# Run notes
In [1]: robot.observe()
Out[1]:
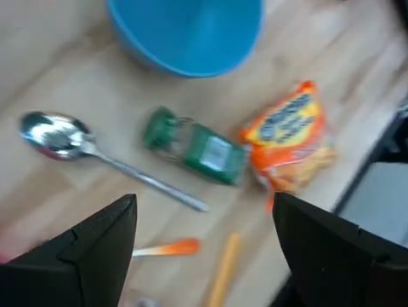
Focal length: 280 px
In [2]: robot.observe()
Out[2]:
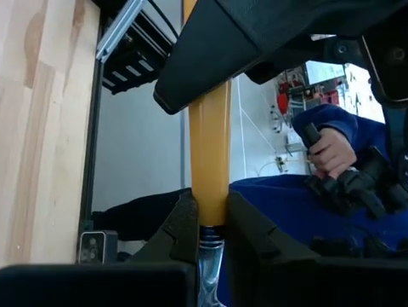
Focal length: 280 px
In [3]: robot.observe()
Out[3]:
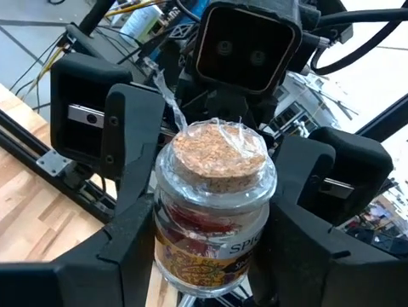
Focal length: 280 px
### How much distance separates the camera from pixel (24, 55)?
257 centimetres

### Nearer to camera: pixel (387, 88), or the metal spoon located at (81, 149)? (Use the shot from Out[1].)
the metal spoon located at (81, 149)

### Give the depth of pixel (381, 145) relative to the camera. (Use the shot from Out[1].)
48 centimetres

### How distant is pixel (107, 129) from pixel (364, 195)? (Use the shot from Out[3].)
14 centimetres

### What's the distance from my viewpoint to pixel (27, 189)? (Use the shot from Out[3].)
53 centimetres

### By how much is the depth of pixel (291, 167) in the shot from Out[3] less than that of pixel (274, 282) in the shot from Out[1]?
23 centimetres

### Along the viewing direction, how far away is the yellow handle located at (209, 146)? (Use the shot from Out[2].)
10 centimetres

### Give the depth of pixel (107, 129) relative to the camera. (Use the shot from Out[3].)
14 centimetres

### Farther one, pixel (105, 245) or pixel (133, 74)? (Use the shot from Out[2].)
pixel (133, 74)

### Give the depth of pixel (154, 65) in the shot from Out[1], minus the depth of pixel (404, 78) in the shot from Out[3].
-324 centimetres

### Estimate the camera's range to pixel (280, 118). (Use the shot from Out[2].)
487 centimetres

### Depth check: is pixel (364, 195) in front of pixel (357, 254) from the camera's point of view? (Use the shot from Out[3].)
no

